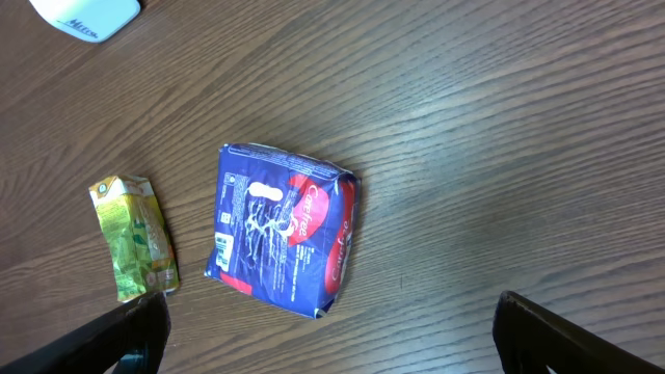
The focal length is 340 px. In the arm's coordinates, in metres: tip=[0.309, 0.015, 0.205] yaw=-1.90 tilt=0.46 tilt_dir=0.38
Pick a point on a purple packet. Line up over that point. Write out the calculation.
Purple packet: at (287, 198)
Spot straight below the gripper: (405, 206)
Error right in the picture ≈ -0.087 m
Error up in the picture ≈ 0.009 m
Picture right, in the arm's axes = (cos(yaw), sin(yaw)) = (cos(-1.90), sin(-1.90)) = (-0.323, -0.946)
Picture up, in the arm's axes = (-sin(yaw), cos(yaw)) = (0.946, -0.323)
Move = error right × picture right + error up × picture up = -0.087 × (-0.323, -0.946) + 0.009 × (0.946, -0.323) = (0.037, 0.079) m
Target = tip + move = (0.309, 0.015) + (0.037, 0.079) = (0.346, 0.094) m
Length of the move = √(0.037² + 0.079²) = 0.087 m
Lined up to begin with (within 0.02 m)? 0.087 ≥ 0.02, so no
